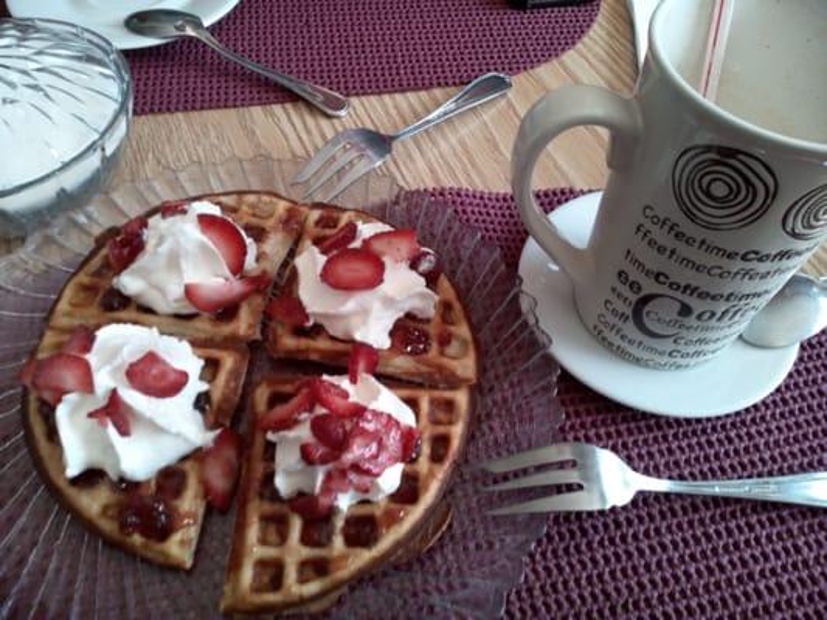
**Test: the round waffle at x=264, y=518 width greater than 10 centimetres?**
yes

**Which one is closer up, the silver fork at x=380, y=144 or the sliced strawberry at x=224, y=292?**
the sliced strawberry

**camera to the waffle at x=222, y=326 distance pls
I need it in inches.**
19.6 inches

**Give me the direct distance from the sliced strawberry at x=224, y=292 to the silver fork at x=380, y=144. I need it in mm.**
126 millimetres

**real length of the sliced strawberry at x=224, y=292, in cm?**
3.7 centimetres

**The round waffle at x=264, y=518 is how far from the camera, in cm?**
45.0 centimetres

